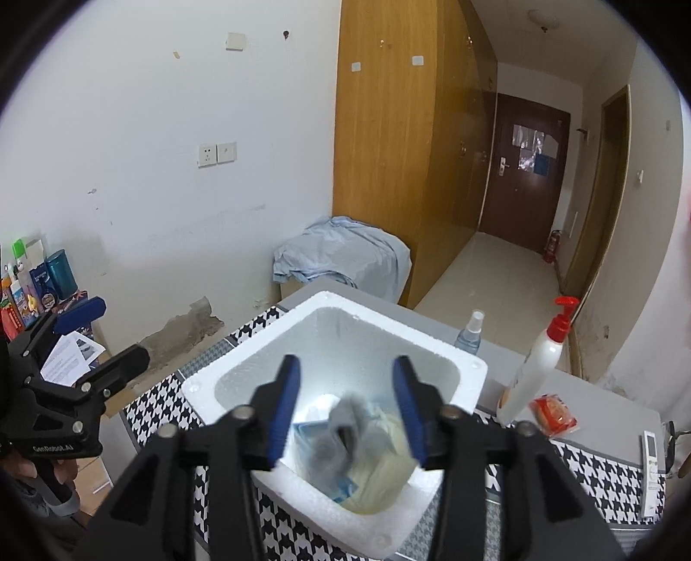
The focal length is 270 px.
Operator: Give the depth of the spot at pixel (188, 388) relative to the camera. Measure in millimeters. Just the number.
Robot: 159
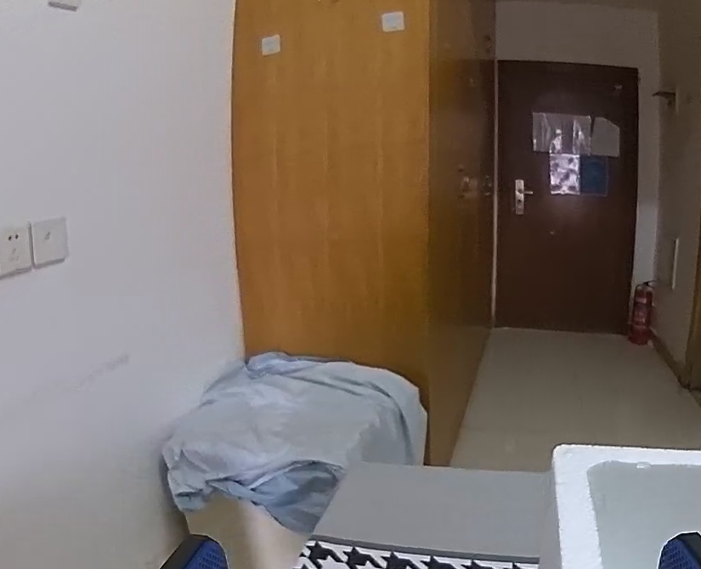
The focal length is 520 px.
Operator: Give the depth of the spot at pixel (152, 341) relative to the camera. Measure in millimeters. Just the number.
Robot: 1212
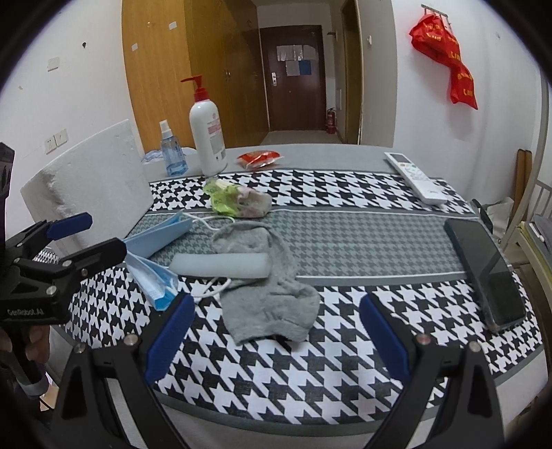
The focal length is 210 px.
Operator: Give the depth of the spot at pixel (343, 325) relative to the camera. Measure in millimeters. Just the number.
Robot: 149
